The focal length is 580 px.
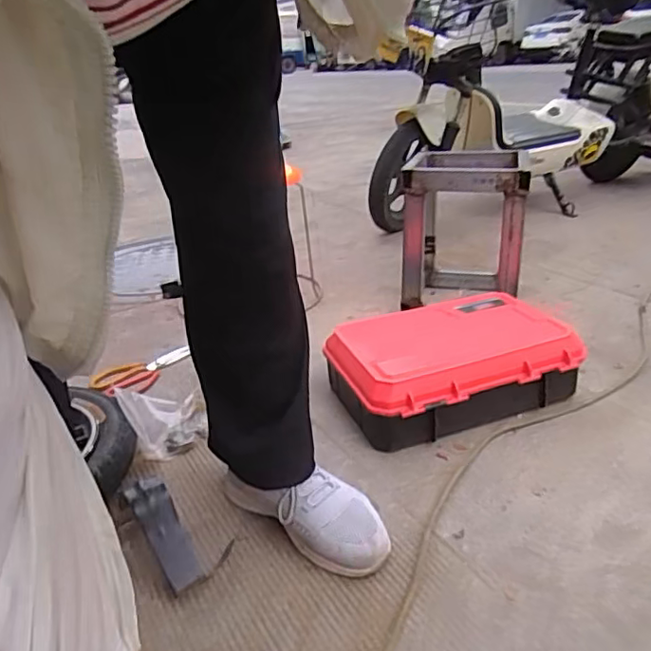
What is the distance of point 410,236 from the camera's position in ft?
3.764

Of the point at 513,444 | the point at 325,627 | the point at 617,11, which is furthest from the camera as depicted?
the point at 617,11

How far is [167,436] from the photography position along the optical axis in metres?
0.874

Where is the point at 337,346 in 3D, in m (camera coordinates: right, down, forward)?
(0.020, 0.034, 0.931)

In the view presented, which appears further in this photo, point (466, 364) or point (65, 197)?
point (466, 364)

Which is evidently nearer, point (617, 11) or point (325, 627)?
point (325, 627)

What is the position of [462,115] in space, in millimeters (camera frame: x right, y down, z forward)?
(419, -641, 1750)

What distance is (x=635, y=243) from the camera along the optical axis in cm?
172.7

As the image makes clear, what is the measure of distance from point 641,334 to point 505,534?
646 millimetres

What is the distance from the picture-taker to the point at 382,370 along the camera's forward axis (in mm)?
840

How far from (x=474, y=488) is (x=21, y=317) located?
64.3 centimetres

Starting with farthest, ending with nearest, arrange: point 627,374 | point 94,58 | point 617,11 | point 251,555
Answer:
point 617,11 → point 627,374 → point 251,555 → point 94,58

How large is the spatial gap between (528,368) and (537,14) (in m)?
1.589

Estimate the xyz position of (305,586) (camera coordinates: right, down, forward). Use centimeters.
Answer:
(-2.2, 28.7, 63.9)

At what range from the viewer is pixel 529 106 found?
2119mm

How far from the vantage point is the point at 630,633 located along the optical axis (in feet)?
1.822

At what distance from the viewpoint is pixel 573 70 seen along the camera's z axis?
2.011m

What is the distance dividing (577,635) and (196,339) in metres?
0.501

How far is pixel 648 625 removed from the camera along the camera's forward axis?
56.1cm

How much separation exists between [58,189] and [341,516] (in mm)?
538

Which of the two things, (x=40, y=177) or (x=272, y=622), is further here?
(x=272, y=622)

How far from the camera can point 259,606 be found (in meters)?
0.621

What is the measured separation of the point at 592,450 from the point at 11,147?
0.824 m
